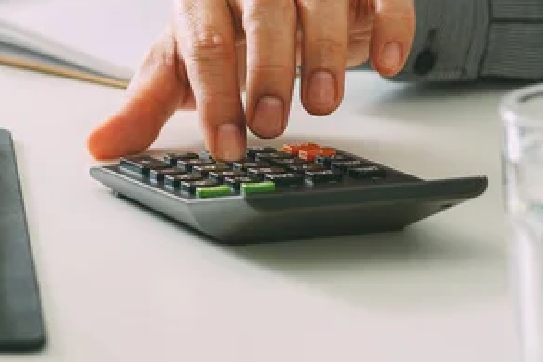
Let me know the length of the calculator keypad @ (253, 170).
0.101 m
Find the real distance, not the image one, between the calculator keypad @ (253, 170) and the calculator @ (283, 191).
0.029 m
